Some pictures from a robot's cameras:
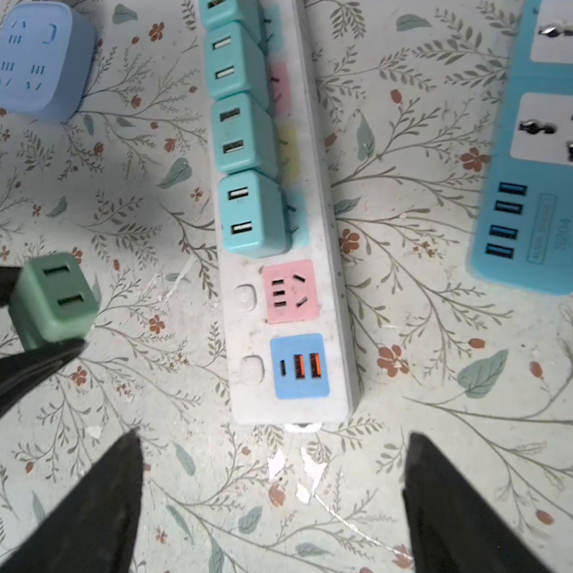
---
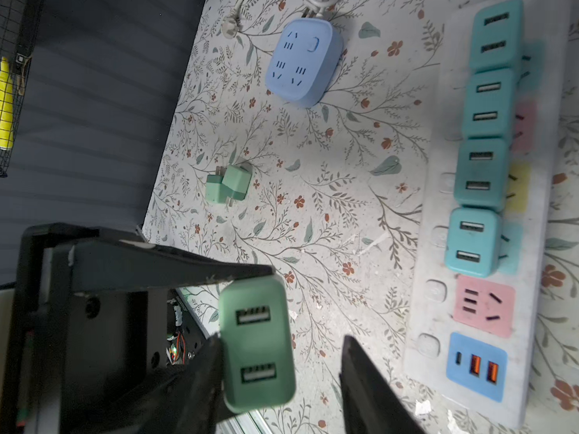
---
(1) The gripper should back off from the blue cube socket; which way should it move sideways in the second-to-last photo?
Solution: right
